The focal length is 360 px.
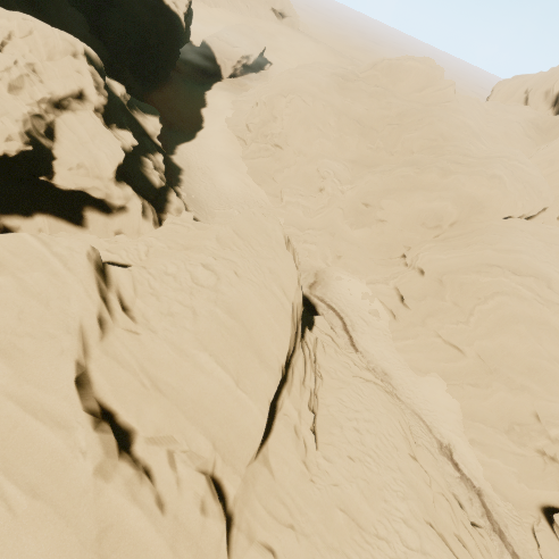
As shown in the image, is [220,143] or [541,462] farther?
[220,143]

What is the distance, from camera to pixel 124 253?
11816 mm

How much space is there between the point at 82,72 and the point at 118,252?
18102 mm

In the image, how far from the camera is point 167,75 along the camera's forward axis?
45.3m

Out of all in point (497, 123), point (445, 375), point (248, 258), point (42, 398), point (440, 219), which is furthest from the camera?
point (497, 123)

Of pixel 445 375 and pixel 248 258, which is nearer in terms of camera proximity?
pixel 248 258

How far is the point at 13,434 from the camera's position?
7167mm

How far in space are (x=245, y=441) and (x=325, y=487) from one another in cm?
380

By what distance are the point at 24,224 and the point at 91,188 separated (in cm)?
573

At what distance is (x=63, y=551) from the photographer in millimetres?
6521

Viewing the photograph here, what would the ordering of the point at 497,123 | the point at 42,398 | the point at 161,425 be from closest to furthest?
the point at 42,398, the point at 161,425, the point at 497,123

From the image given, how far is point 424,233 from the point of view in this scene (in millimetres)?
30191

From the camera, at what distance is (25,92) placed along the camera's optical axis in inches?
775

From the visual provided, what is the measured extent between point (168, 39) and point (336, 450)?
4774 cm

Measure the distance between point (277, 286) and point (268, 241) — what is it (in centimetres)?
205

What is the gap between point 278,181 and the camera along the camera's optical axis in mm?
38693

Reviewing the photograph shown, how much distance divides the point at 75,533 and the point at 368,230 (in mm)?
30472

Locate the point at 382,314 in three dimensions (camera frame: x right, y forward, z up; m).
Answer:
(8.66, 30.74, -2.93)

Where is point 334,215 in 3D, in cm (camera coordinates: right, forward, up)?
(508, 3371, 593)

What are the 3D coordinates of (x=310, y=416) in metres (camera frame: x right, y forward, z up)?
(1.14, 13.36, -5.04)

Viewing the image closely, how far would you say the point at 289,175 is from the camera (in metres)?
37.9

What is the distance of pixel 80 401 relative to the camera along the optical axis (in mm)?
7646

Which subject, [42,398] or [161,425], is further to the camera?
[161,425]
